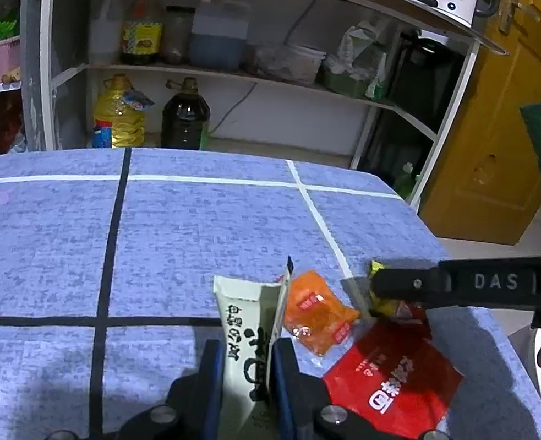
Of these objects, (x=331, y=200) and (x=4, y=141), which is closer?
(x=331, y=200)

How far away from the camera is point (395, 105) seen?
41.92 inches

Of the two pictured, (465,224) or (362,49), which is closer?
(362,49)

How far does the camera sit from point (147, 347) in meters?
0.157

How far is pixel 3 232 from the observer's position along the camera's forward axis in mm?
192

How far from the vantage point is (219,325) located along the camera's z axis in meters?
0.181

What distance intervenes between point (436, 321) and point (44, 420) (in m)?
0.257

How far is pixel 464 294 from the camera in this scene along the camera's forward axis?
123 millimetres

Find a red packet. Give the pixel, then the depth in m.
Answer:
[394,384], 0.168 m

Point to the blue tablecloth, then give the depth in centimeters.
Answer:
(30, 240), 19.3 centimeters

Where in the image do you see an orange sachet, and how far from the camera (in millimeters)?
(316, 312), 201 millimeters

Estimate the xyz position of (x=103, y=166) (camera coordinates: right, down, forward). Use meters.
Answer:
(-0.154, -0.053, 0.285)

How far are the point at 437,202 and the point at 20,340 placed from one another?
1.193 metres

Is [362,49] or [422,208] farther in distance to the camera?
[422,208]

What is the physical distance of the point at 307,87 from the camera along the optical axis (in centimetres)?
96.3

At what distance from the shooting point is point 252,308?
11.5 centimetres

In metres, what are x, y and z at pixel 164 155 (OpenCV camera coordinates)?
(-0.103, -0.066, 0.321)

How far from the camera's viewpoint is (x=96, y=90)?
0.943 metres

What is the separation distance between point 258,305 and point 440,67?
1.260 m

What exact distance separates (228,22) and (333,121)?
574mm
